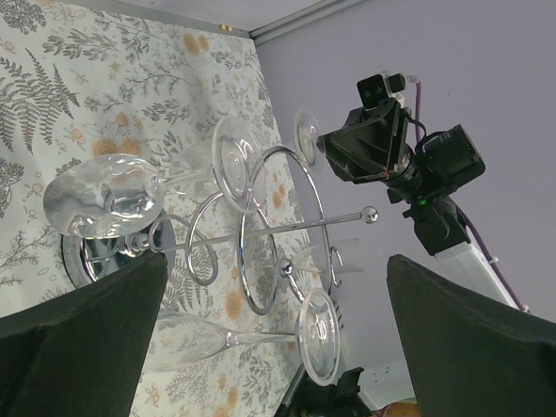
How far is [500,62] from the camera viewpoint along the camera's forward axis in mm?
721

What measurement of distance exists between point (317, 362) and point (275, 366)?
480mm

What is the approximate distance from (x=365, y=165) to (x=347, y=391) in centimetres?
49.8

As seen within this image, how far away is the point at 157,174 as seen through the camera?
0.301 m

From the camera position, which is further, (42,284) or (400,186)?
(400,186)

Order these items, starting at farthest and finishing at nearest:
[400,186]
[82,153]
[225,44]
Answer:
[225,44] → [400,186] → [82,153]

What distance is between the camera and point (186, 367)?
50.3cm

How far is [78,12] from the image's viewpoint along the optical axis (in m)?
0.444

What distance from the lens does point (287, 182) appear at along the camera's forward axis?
887 millimetres

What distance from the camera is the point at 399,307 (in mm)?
131

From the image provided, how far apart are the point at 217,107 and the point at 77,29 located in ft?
0.884

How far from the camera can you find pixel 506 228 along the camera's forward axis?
80.5 centimetres

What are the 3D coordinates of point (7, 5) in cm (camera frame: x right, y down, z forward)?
(-27.3, -20.5, 37.2)

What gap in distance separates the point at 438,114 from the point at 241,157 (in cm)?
67.2

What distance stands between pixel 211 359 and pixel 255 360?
12.5cm

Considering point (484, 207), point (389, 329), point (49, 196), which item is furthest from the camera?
point (389, 329)

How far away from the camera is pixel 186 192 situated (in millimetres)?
560

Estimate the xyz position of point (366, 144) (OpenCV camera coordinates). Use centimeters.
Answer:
(10.0, -7.2, 41.2)

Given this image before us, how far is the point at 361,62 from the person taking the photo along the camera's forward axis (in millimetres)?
830

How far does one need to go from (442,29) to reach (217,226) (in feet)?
1.989

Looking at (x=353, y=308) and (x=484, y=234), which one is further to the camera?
(x=353, y=308)

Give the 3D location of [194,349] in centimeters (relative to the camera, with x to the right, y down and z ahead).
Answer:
(-11.7, 19.8, 51.1)
